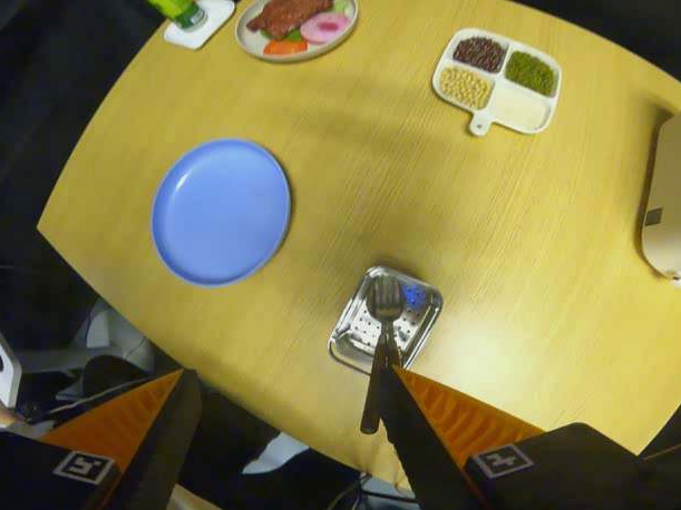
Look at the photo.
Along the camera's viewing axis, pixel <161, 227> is 46.3 cm out.
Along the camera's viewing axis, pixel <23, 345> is 106.0 cm out.
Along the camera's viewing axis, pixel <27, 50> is 51.0 cm out.
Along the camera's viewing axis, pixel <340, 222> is 42.7 cm out.
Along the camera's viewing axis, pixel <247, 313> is 43.7 cm out.
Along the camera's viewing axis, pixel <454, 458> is 8.4 cm out.
